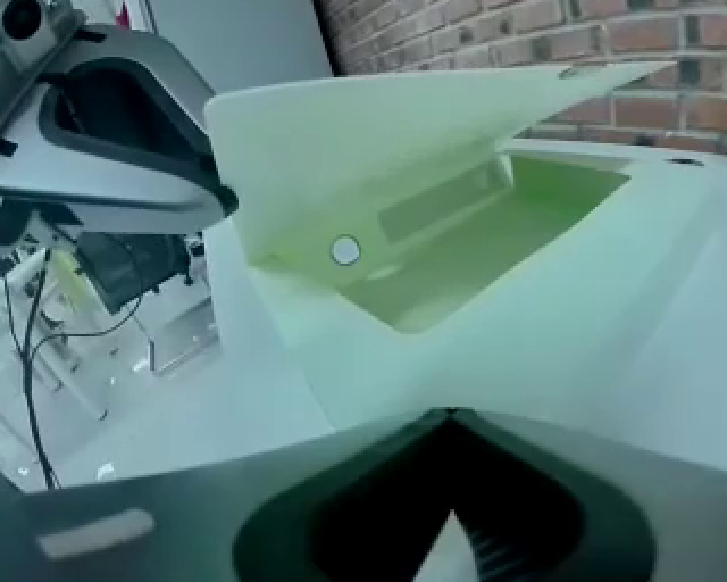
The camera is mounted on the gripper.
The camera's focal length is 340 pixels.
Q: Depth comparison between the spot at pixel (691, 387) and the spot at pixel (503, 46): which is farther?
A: It's the spot at pixel (503, 46).
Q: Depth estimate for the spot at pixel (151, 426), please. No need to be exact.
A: Depth: 147 cm.
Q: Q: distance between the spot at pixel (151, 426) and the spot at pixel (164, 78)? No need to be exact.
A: Looks like 176 cm.
